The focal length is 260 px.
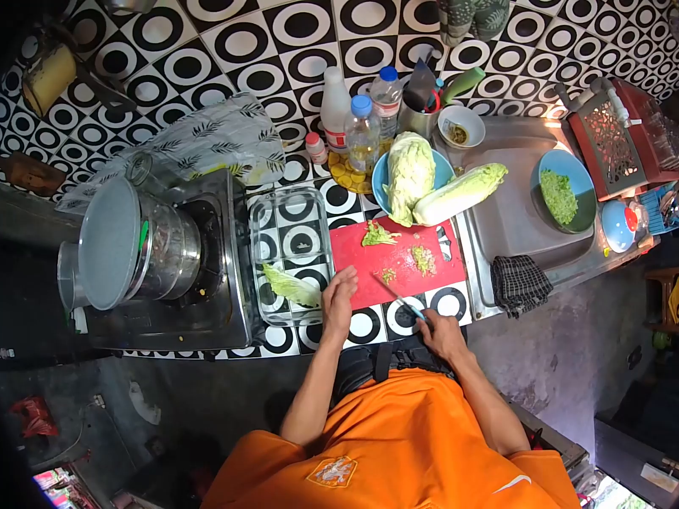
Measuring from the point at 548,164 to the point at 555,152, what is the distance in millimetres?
43

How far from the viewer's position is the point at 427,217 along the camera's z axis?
1.495 ft

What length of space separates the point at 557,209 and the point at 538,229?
0.071m

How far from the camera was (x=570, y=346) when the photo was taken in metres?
1.100

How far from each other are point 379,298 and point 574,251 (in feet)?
1.926

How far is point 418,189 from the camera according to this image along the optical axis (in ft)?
1.504

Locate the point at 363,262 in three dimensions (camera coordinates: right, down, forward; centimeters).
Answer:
(5.1, 1.6, 56.0)

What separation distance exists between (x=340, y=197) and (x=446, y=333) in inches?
14.57

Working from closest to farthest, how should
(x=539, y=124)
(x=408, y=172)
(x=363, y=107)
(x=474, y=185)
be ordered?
(x=363, y=107) < (x=474, y=185) < (x=408, y=172) < (x=539, y=124)

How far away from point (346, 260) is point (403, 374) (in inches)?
10.61

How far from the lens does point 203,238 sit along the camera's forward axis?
1.646ft

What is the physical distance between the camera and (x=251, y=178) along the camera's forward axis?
609 millimetres

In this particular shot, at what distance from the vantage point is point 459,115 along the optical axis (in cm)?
50.8

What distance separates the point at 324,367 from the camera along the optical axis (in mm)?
395

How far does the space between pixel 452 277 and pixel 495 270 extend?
0.105 meters

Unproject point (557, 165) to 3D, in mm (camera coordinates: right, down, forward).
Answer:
(527, -217, 441)

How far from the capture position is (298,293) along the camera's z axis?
0.569 meters

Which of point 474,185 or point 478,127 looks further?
point 478,127

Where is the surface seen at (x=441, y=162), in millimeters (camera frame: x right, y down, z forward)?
(213, -195, 496)

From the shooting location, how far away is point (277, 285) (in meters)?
0.560

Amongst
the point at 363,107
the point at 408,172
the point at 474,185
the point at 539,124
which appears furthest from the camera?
the point at 539,124

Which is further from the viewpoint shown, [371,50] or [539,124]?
[539,124]

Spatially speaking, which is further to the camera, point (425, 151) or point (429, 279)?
point (429, 279)
